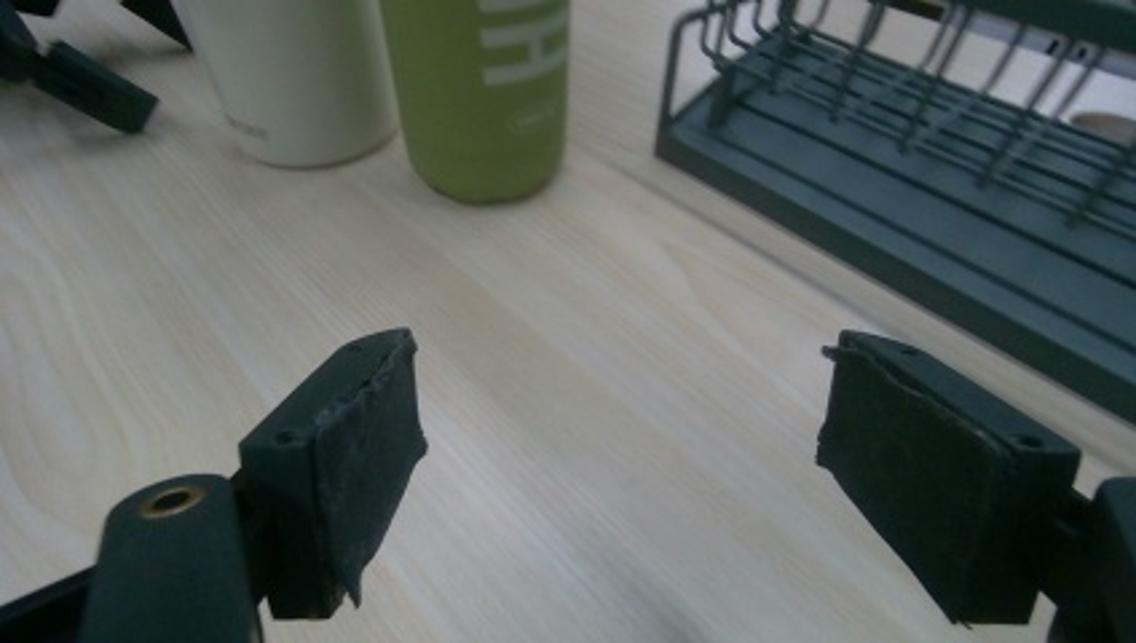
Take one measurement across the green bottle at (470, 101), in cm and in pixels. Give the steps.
Actual size ≈ 6.4 cm
Endpoints: (400, 101), (563, 101)
Size in the image = 563 − 400 = 163 px
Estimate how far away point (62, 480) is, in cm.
16.3
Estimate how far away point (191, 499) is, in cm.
6.1
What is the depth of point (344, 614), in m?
0.142
